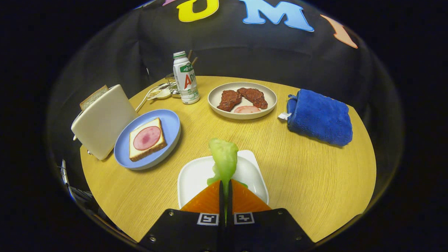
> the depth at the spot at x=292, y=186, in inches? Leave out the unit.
6.2
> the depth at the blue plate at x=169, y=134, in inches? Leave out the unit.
10.6
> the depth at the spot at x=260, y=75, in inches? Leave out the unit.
21.4
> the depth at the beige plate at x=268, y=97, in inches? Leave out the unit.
13.7
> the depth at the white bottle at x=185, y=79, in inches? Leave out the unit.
12.6
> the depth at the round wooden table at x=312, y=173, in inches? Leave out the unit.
6.6
